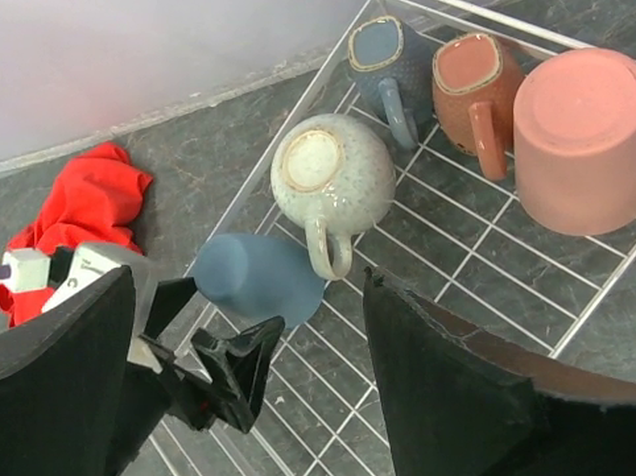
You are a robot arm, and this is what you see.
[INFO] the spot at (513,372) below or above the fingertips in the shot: below
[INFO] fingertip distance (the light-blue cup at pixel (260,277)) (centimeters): 23.7
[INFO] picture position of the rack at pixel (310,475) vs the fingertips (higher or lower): lower
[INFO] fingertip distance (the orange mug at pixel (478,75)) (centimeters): 26.4
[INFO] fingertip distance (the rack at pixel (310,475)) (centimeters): 38.5
